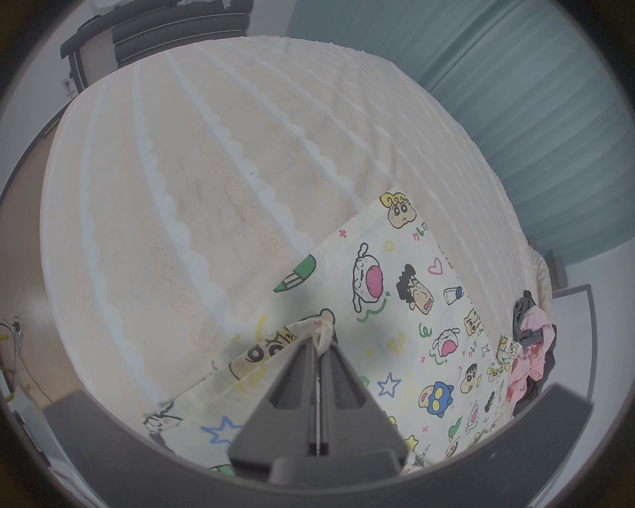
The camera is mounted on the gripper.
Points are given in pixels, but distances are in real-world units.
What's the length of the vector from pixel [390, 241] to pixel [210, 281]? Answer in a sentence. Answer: distance from pixel [390, 241] to pixel [210, 281] is roughly 6.4 inches
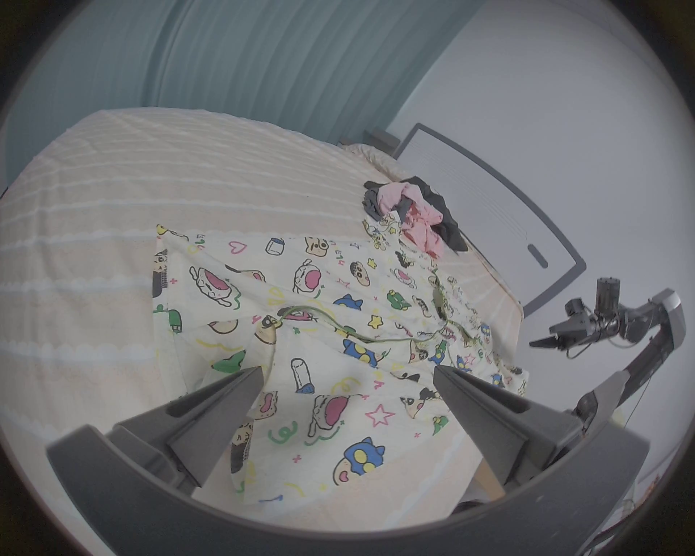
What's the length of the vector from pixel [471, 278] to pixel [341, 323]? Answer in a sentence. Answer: distance from pixel [471, 278] to pixel [341, 323] is roughly 25.3 inches
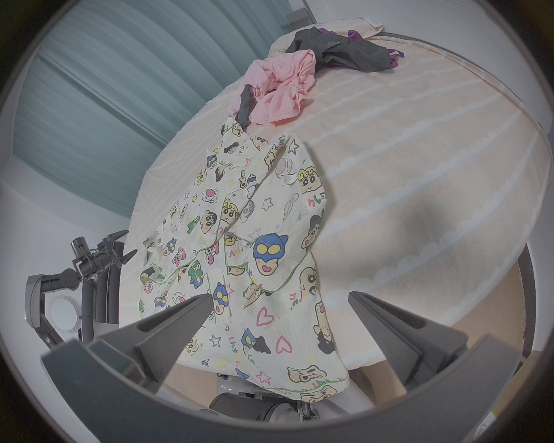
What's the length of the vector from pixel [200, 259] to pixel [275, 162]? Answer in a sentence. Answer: distance from pixel [200, 259] to pixel [275, 162] is roughly 9.1 inches
